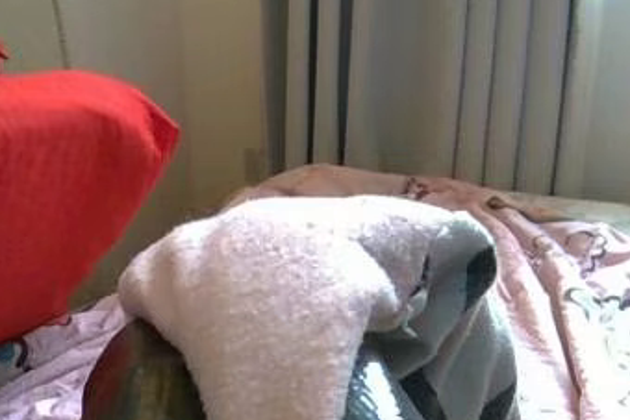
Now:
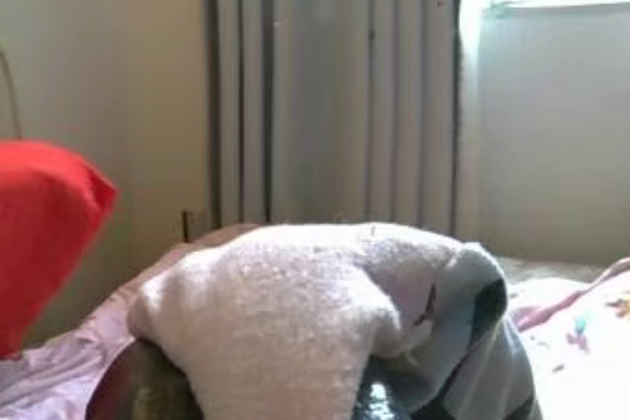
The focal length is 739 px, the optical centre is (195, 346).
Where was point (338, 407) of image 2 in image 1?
moved
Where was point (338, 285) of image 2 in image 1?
moved
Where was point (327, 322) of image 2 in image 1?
moved
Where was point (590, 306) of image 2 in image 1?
out of view
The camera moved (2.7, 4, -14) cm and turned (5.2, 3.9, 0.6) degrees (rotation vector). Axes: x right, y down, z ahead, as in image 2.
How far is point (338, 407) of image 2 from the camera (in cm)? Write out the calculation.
Same point in image 1: it moved, so can't triangulate
Depth by eye: about 6.3 cm
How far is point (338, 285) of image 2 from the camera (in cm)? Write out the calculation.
Same point in image 1: it moved, so can't triangulate
Depth by eye: about 7.3 cm
